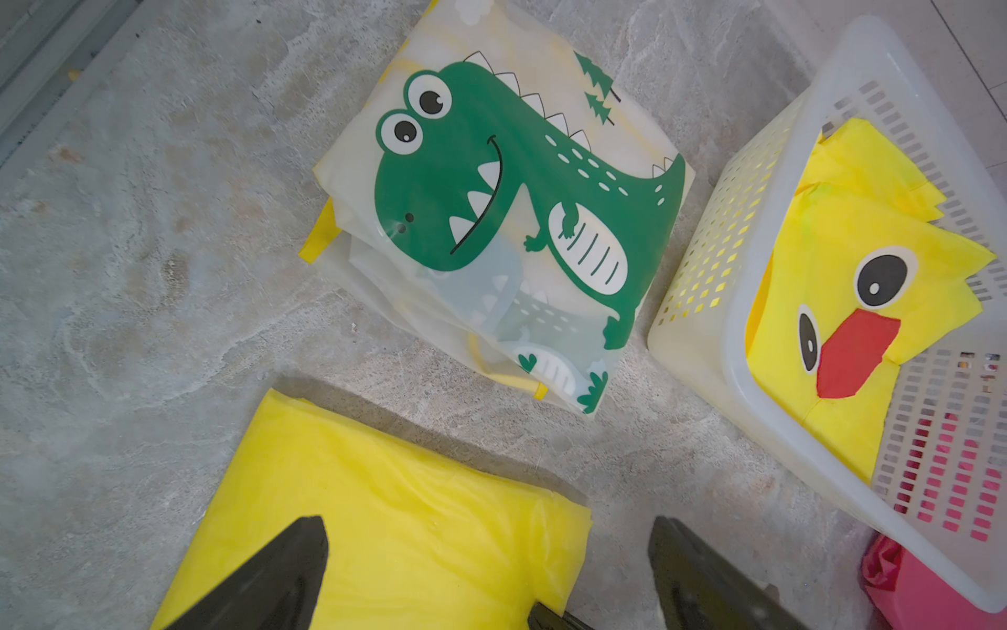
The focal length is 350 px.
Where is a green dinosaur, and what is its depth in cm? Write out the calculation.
Pixel: (491, 208)
Opposite edges: (377, 125), (661, 254)
Span in pixels = sqrt((661 - 377)^2 + (254 - 125)^2) = 312 px
Real span: about 20.0 cm
Depth = focal length * real span / span in pixels = 350 * 20.0 / 312 = 22.4 cm
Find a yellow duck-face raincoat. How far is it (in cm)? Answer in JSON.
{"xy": [850, 327], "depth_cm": 31.5}
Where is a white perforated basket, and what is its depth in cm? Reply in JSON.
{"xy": [719, 234], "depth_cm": 25.4}
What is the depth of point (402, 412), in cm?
22.6
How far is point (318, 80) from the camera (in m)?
0.22
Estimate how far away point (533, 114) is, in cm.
21.9
